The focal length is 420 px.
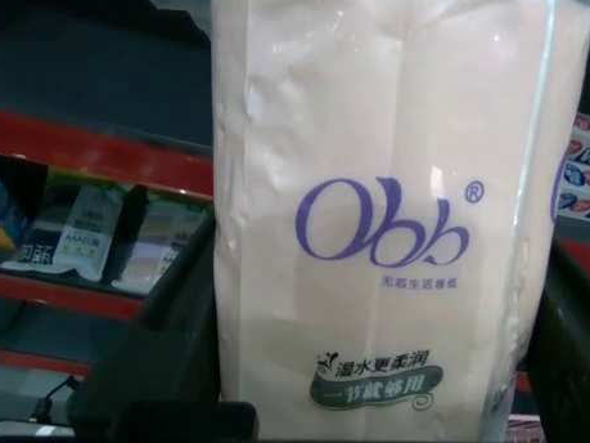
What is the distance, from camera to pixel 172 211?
80.3cm

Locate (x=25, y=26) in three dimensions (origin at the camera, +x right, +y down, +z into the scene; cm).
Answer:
(-26.2, -19.0, 43.1)

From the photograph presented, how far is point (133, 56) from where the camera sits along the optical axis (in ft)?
1.422

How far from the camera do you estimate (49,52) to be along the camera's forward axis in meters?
0.419

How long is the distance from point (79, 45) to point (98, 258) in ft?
1.312

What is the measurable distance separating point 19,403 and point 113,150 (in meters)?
0.967

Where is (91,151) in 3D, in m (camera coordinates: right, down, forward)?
(-0.177, -0.062, 0.384)

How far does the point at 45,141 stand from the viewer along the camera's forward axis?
384 mm

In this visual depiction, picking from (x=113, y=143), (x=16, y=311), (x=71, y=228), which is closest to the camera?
(x=113, y=143)

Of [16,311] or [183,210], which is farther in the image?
[16,311]

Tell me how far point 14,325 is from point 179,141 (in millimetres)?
901

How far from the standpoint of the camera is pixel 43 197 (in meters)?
0.773

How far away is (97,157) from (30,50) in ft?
0.430

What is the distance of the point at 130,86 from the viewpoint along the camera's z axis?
0.411 metres

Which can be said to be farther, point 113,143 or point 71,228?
point 71,228

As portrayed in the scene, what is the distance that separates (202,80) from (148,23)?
9.9 centimetres

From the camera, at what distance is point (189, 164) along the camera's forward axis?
1.252 feet

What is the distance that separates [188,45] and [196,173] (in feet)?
0.524

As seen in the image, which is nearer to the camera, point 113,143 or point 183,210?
point 113,143

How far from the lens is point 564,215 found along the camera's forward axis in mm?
407

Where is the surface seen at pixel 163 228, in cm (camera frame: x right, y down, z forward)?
(-23.6, 1.3, 78.6)

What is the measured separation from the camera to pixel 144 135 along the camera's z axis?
0.383 meters

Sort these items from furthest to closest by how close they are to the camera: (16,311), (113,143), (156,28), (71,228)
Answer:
(16,311)
(71,228)
(156,28)
(113,143)
